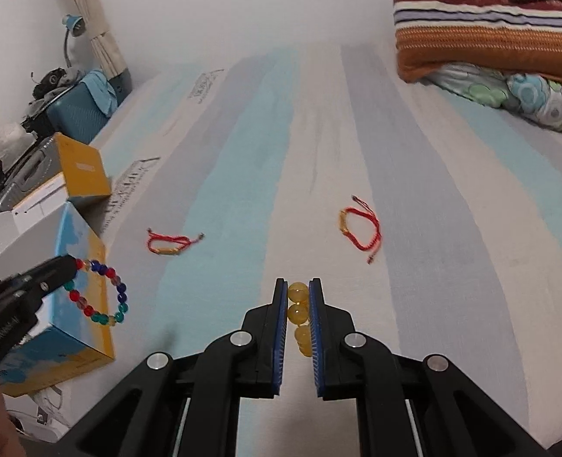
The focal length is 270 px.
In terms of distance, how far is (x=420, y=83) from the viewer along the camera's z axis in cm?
67.8

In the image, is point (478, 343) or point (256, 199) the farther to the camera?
point (256, 199)

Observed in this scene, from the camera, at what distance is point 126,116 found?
2.933 feet

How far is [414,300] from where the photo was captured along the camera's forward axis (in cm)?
26.9

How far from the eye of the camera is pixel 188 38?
96.3 centimetres

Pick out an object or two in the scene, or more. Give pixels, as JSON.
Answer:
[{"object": "yellow bead bracelet", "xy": [298, 314]}]

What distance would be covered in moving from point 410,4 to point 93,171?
1.00m

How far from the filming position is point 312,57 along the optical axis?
88.2cm

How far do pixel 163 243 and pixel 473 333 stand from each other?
446 millimetres

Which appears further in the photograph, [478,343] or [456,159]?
[456,159]

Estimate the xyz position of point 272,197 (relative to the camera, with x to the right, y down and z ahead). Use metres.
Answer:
(-0.014, -0.049, 0.427)

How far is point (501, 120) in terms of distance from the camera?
0.50 metres

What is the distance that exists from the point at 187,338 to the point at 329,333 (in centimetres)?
27.1

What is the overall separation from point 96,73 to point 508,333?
159.2 centimetres

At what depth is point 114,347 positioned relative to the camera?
297 millimetres

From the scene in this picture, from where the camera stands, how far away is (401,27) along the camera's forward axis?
585 mm

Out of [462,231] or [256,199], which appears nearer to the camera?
[462,231]

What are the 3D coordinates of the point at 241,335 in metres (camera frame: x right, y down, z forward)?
(-0.012, 0.032, 0.076)
